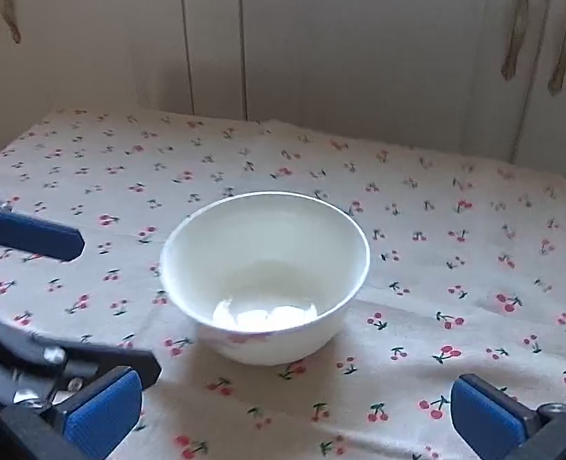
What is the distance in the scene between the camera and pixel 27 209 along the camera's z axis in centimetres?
41.4

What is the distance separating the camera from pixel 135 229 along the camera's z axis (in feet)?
1.266

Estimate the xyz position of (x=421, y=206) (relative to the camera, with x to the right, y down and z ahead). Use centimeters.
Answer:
(11.0, -1.9, 39.5)

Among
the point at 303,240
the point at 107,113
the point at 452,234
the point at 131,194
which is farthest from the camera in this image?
the point at 107,113

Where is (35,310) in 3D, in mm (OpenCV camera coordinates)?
(-172, 54, 322)

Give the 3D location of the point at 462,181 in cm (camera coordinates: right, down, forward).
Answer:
(15.3, -4.3, 41.8)

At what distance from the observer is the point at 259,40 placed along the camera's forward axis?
664 millimetres

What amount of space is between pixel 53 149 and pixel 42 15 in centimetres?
40.1

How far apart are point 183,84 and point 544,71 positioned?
510mm

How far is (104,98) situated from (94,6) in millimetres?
164

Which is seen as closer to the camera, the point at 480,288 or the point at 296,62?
the point at 480,288

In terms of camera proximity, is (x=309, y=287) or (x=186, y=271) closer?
(x=186, y=271)

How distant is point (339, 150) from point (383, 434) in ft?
0.913

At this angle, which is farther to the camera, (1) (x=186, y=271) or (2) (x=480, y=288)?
(2) (x=480, y=288)

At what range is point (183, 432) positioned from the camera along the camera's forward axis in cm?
25.0

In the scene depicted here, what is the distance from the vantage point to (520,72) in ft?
1.879

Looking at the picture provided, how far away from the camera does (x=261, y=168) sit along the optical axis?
0.442m

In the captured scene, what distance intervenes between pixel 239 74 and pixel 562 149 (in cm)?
45.7

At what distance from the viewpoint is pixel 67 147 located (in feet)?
1.615

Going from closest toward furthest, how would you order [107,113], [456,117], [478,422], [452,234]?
[478,422]
[452,234]
[107,113]
[456,117]

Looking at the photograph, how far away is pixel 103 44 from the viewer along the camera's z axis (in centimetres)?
73.8

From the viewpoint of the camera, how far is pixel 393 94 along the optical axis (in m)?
0.653

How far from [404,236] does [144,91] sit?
0.557 m
